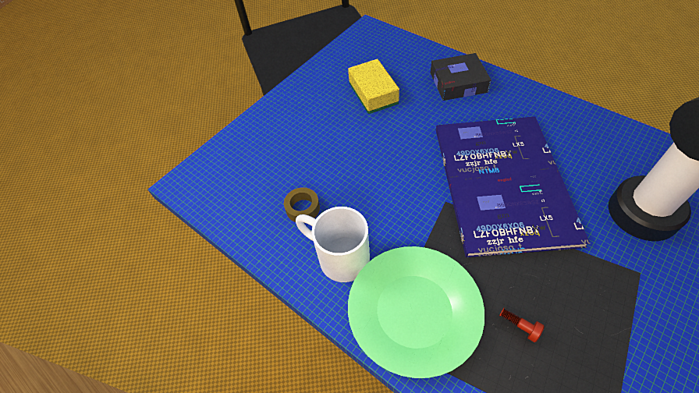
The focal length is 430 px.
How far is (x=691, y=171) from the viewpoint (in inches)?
18.56

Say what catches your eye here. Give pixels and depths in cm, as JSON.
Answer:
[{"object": "mug", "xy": [338, 238], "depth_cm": 59.0}, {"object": "book", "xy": [507, 189], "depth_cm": 60.7}, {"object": "plate", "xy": [416, 312], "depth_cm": 52.2}, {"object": "bolt", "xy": [524, 325], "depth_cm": 49.2}]

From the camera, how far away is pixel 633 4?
2.252 m

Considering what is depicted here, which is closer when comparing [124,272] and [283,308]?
[283,308]

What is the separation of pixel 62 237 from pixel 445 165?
162.5 centimetres

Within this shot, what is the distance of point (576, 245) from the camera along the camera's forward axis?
1.826ft

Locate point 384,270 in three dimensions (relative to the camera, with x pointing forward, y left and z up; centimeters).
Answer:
(54.9, -4.6, -9.6)

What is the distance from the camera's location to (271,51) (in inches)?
58.23

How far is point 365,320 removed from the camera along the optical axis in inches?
20.22

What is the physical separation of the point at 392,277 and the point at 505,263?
0.487ft

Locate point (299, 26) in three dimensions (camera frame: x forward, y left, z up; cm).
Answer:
(155.3, 18.3, 61.7)

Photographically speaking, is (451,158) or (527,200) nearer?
(527,200)

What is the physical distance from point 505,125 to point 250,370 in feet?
3.506

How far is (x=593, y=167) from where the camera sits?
0.635m

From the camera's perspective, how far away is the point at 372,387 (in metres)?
1.268

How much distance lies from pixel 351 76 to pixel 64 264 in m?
1.425

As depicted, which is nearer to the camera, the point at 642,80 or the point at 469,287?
the point at 469,287

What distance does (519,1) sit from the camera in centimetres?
233.8
